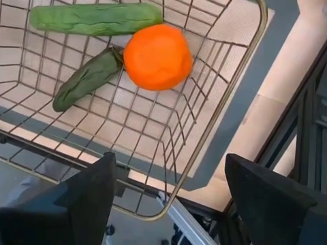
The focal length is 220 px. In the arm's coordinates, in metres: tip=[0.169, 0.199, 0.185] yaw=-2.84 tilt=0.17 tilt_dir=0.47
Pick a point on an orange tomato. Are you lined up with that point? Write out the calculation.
Orange tomato: at (158, 56)
Spot straight below the gripper: (186, 82)
Offset right in the image ≈ -0.029 m
Offset up in the image ≈ 0.038 m
Image right, in the arm's axes = (cos(yaw), sin(yaw)) = (cos(-2.84), sin(-2.84)) = (-0.955, -0.297)
Image up, in the arm's axes = (-sin(yaw), cos(yaw)) = (0.297, -0.955)
Move = offset right × image right + offset up × image up = -0.029 × (-0.955, -0.297) + 0.038 × (0.297, -0.955) = (0.039, -0.028) m
Target = tip + move = (0.169, 0.199) + (0.039, -0.028) = (0.208, 0.171) m
Length of the move = √(0.039² + (-0.028)²) = 0.048 m
Lined up (within 0.02 m)? 0.048 ≥ 0.02, so no
